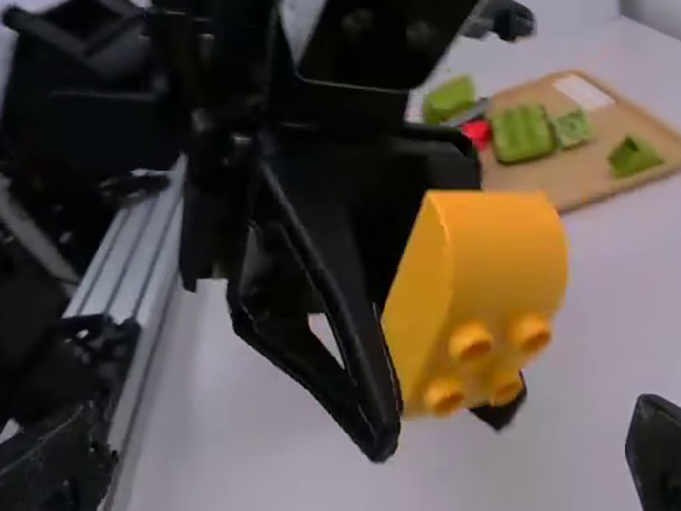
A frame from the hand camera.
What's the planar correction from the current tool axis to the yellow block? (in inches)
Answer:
0.8 inches right / 0.7 inches up
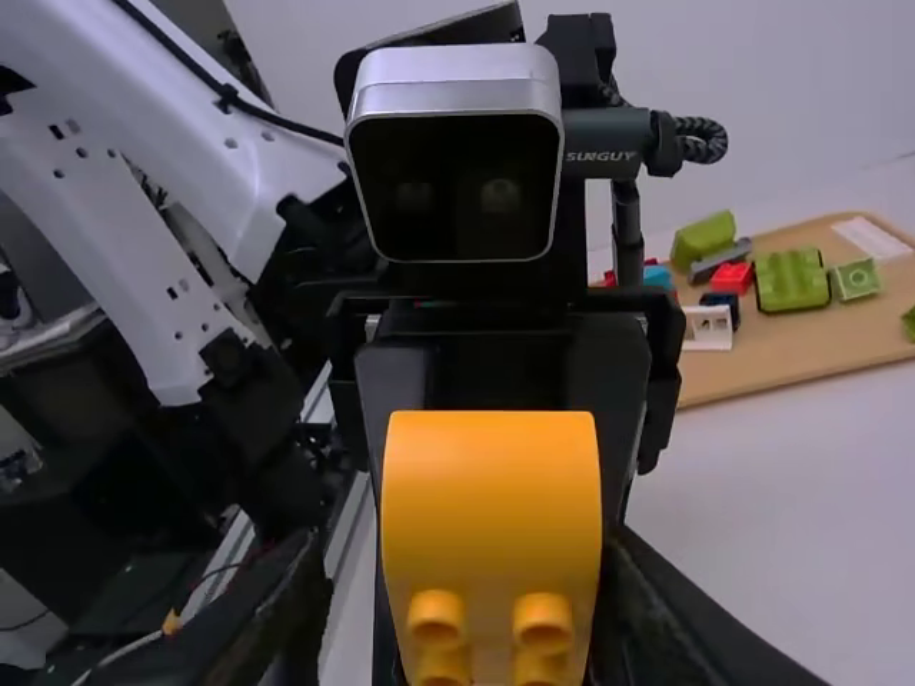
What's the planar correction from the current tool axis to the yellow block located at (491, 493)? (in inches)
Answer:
0.1 inches right / 0.8 inches up
